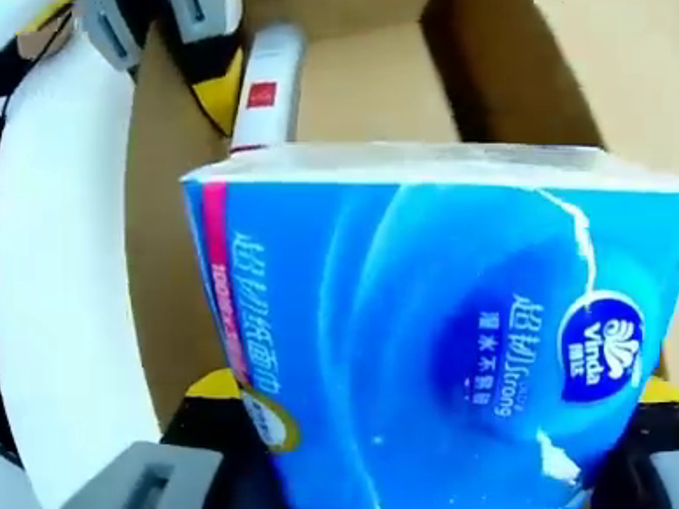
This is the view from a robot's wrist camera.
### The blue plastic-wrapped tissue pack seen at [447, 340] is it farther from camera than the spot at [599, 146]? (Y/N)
N

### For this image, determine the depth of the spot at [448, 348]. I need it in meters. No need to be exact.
about 0.05 meters

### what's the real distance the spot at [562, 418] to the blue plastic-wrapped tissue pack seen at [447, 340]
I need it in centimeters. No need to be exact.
about 3 centimeters

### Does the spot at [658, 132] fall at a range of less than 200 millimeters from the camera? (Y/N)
Y

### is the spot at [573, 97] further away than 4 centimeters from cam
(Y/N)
Y

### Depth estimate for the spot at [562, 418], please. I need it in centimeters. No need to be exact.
about 5 centimeters

